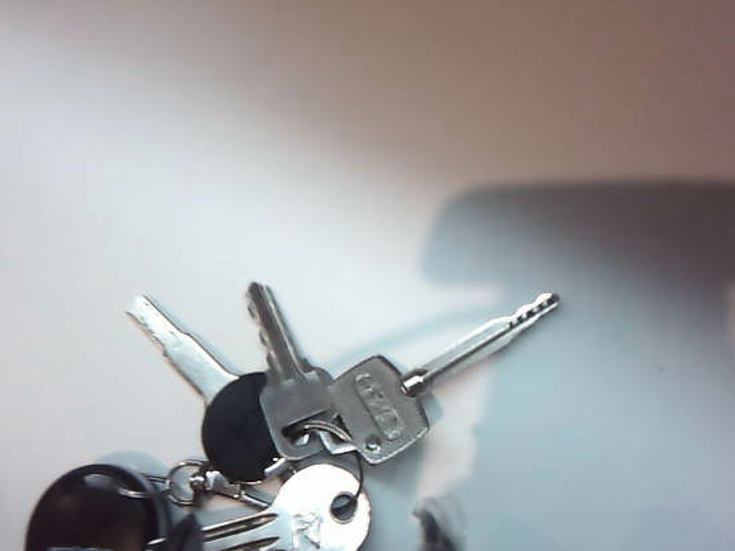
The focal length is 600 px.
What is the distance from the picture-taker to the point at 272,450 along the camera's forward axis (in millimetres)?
154

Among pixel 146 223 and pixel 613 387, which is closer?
pixel 613 387

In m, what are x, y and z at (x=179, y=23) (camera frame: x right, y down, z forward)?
(-0.062, -0.084, 0.204)

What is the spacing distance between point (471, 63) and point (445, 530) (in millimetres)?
131

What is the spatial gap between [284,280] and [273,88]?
0.063 metres

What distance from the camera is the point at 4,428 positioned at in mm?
177

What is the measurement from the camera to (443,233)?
169 mm

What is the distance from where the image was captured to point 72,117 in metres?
0.202

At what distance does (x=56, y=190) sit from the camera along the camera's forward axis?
19.5cm

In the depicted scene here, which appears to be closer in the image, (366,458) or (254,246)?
(366,458)

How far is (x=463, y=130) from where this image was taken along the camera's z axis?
0.176 metres

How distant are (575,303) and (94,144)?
15.6cm

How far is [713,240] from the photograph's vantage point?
0.156m

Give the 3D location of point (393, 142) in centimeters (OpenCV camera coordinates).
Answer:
(0.8, -3.9, 17.9)

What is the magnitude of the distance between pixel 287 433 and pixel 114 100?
12.5cm

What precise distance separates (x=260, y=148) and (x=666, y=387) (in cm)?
13.1

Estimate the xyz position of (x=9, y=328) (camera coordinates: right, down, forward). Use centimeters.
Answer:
(-10.9, 1.6, 18.6)

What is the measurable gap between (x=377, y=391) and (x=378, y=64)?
100 mm

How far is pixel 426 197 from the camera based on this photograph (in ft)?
0.566

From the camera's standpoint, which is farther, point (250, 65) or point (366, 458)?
point (250, 65)

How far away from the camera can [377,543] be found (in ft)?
0.496
